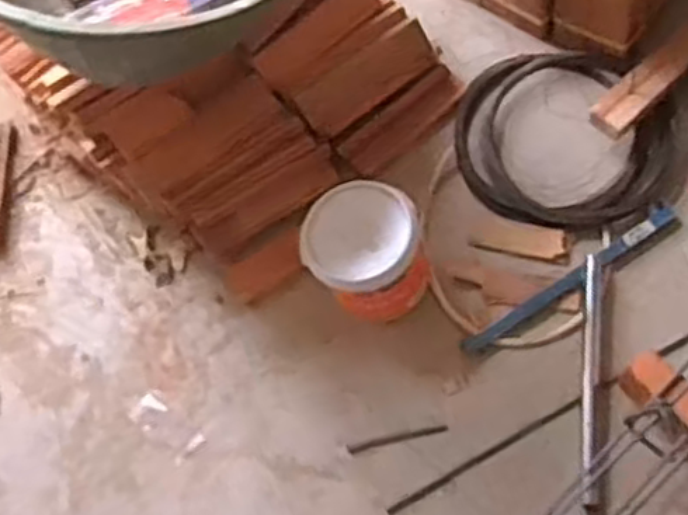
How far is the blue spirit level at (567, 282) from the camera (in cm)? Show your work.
Edges: (468, 351), (675, 211)
True size ≈ 36.6 cm
Size in pixels = √((675 − 468)² + (351 − 211)²) = 250 px
Focal length ≈ 950 px
Depth = focal length × true size ÷ size in pixels = 950 × 36.6 ÷ 250 = 139.1 cm
